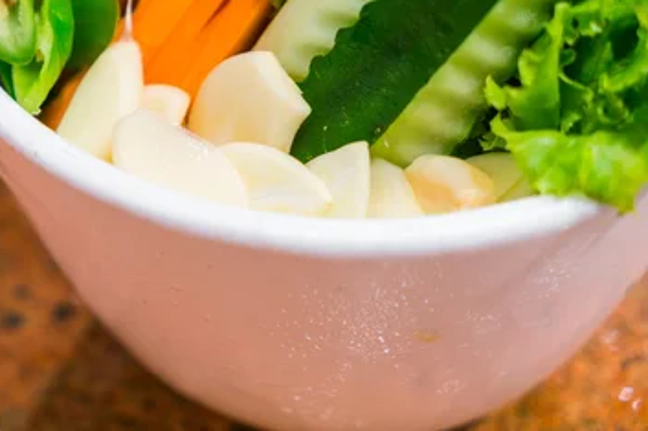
Prompt: Checking: how far is the green chili pepper at (46, 39) from my camera right now?
Response: 32.9 cm.

Prompt: How big is the peeled garlic at (175, 158) along its longest side?
Response: It's 2.5 cm long.

